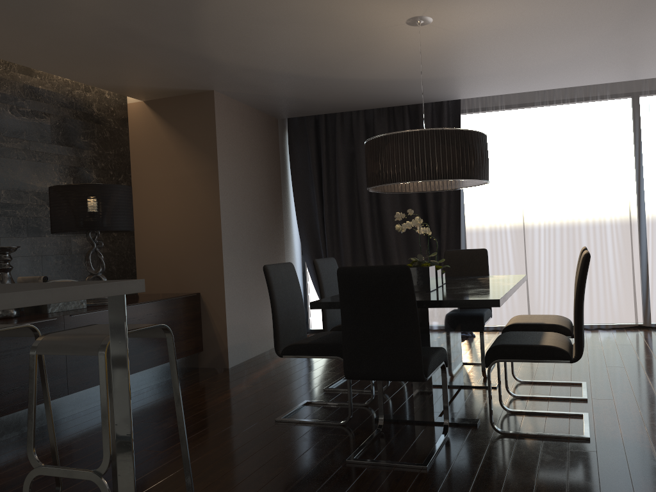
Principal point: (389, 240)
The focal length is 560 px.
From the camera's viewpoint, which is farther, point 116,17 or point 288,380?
point 288,380

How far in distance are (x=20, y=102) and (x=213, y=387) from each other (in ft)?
8.66

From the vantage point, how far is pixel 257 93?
17.2ft

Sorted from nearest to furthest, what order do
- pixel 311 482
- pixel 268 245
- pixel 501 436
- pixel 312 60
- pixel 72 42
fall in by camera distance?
pixel 311 482 < pixel 501 436 < pixel 72 42 < pixel 312 60 < pixel 268 245

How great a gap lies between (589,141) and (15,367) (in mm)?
5466

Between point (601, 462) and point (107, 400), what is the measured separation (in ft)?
6.95

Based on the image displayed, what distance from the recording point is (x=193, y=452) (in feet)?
9.88

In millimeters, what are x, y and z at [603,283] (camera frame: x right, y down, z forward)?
(2269, 459, 5999)

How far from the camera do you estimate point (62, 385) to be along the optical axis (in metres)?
3.74

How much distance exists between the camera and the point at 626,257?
5.95 metres

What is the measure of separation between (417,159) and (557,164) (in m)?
3.25

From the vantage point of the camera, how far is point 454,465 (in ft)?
8.75

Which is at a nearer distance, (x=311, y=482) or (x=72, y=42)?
(x=311, y=482)

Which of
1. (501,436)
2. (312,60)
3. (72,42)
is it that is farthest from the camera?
(312,60)

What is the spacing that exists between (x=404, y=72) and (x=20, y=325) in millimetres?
3450

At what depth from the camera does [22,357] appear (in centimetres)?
348

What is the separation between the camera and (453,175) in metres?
3.32

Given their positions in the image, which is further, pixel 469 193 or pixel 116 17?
pixel 469 193

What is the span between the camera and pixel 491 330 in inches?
248

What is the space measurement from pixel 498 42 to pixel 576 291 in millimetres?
2155

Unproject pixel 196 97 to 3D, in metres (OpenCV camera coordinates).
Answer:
(-1.75, -1.30, 5.11)

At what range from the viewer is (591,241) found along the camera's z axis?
237 inches

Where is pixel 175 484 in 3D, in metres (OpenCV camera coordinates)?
(-0.99, 1.13, 2.61)
